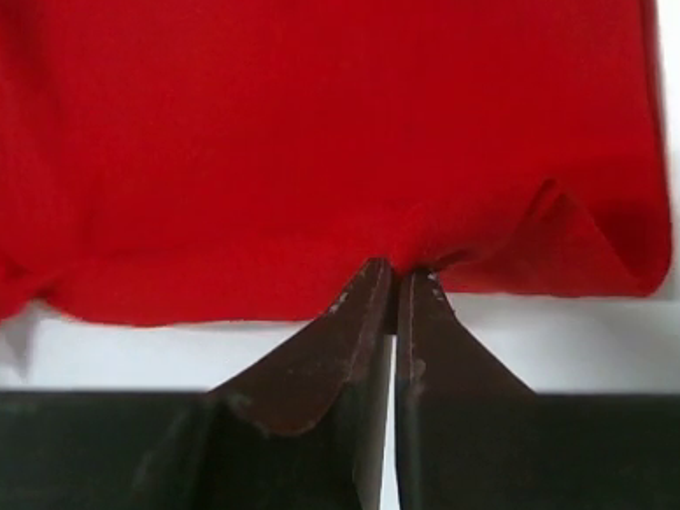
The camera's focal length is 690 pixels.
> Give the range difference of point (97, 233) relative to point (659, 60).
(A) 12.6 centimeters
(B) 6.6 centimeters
(A)
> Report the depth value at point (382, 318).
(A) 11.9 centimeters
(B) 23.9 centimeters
(A)
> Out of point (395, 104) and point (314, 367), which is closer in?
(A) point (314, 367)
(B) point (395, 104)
(A)
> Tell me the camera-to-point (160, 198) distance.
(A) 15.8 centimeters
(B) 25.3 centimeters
(B)
